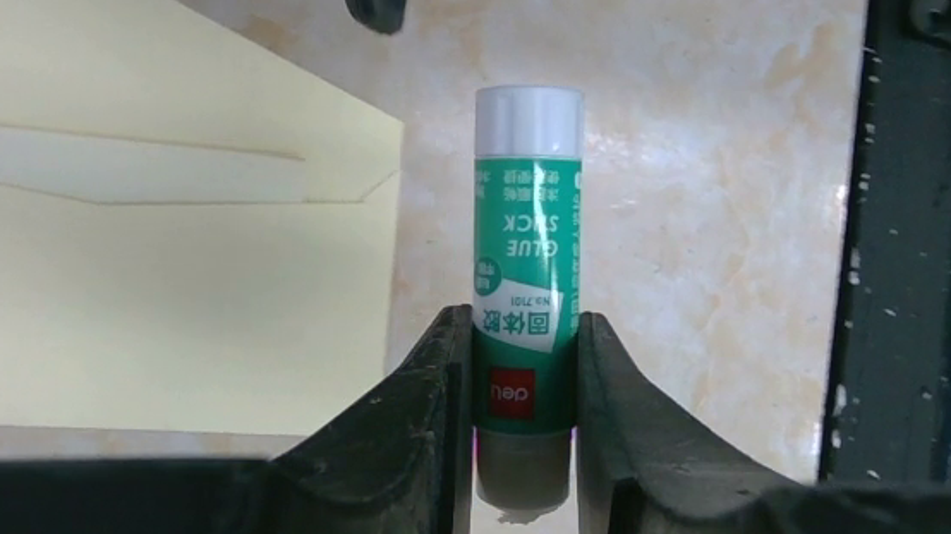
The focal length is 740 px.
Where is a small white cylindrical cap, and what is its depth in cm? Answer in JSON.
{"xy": [529, 115], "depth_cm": 12.5}
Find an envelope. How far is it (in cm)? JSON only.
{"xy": [4, 304], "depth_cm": 26.7}
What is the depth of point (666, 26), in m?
0.346
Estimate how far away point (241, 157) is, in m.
0.292
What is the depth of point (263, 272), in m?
0.290
